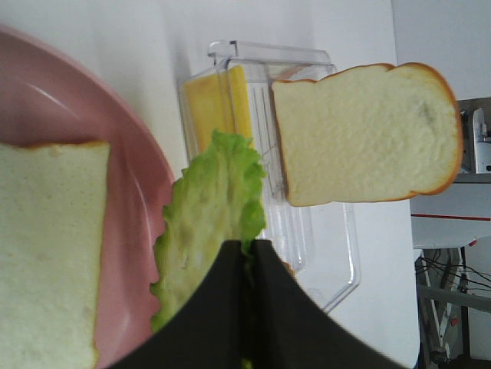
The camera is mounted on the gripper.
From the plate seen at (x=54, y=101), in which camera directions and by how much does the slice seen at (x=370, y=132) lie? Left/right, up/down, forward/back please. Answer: right by 18.4 centimetres, down by 0.5 centimetres, forward by 10.0 centimetres
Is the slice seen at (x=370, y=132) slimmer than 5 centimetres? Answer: no
